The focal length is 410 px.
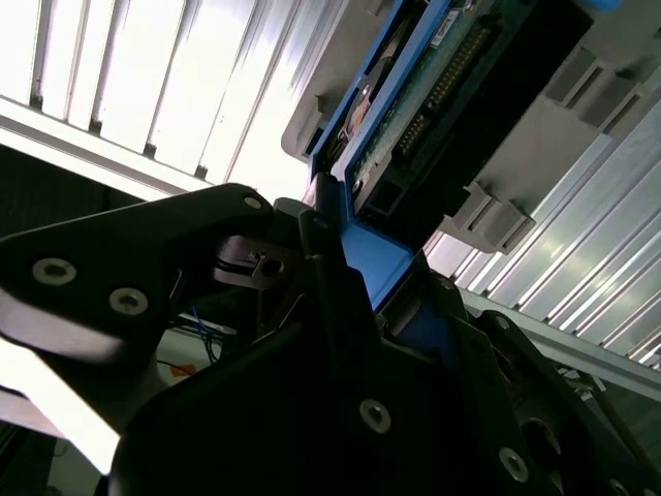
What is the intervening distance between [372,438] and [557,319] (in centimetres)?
41.7

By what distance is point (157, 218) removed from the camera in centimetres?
8.9

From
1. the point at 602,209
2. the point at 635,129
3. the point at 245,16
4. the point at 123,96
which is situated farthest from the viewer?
the point at 602,209

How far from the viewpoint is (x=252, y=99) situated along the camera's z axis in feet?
0.947

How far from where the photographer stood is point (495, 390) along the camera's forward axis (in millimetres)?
82

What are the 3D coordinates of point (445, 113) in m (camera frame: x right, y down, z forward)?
(0.032, -0.037, 0.114)

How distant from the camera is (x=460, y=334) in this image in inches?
3.73

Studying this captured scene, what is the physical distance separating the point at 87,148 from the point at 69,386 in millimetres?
294

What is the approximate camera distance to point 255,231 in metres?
0.109

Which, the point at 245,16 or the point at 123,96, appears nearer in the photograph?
the point at 245,16

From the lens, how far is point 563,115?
11.60 inches

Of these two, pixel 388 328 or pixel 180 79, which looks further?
pixel 180 79

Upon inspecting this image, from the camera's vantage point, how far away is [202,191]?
0.105m

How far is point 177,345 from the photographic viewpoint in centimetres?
132.8

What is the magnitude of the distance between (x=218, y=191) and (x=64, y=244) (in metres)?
0.042

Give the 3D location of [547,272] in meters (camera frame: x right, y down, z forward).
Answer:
(0.203, 0.025, 0.378)

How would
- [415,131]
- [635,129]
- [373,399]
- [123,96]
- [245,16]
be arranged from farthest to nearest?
[635,129]
[123,96]
[245,16]
[415,131]
[373,399]

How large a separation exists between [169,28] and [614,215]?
0.376 m

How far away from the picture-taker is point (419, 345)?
10.8cm

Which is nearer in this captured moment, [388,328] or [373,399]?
[373,399]

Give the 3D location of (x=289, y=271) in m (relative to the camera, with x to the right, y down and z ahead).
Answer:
(-0.011, 0.007, 0.112)

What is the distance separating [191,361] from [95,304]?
141.7 centimetres
